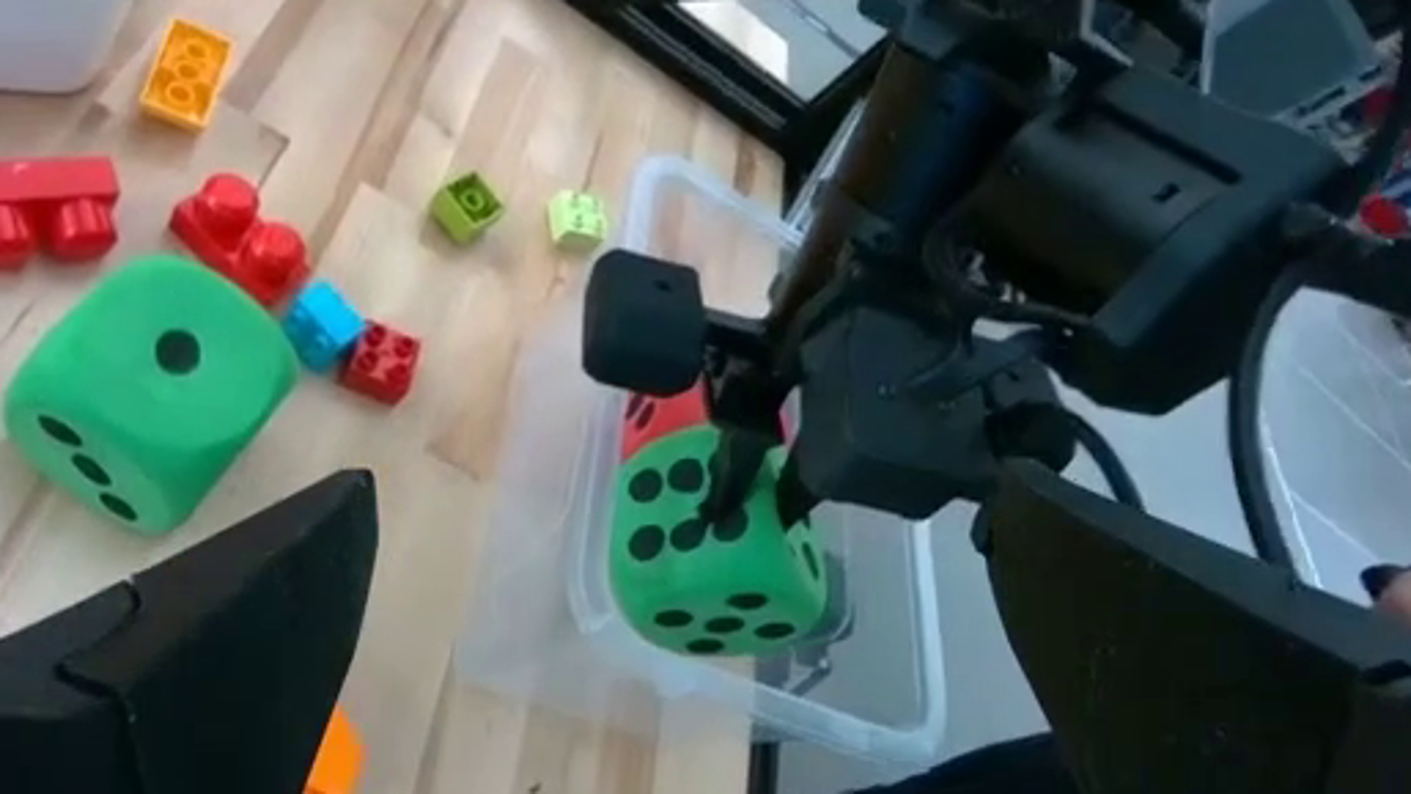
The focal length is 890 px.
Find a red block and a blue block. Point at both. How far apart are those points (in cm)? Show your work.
Red block: at (380, 369), depth ~ 44.2 cm
Blue block: at (325, 325), depth ~ 42.2 cm
Gap across the image ~ 3.0 cm
Depth gap = 44.2 - 42.2 = 2.0 cm
Total distance = sqrt(gap across the image**2 + depth gap**2) = sqrt(3.0**2 + 2.0**2) = 3.6 cm
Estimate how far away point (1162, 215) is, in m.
0.21
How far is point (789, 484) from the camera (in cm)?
36.3
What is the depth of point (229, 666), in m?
0.07
